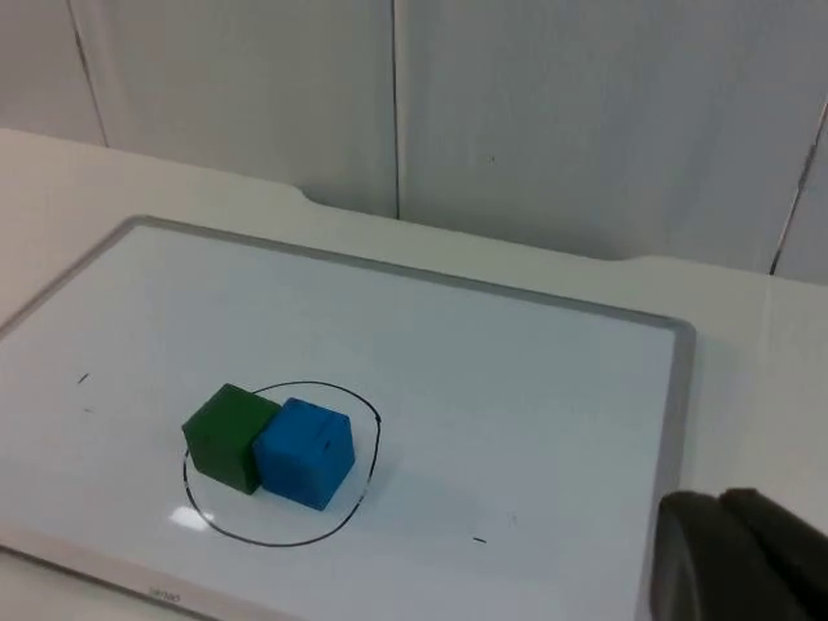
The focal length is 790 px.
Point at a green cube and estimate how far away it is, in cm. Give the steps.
Location: (230, 436)
Endpoints: (211, 477), (247, 391)
Size in the image = sqrt((247 - 211)**2 + (477 - 391)**2) = 93 px
Physical size ~ 6.7 cm
Depth = focal length * physical size / size in the image = 790 * 6.7 / 93 = 56.9 cm
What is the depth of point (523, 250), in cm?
81.3
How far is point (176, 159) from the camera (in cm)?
97.4
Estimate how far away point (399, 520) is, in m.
0.546
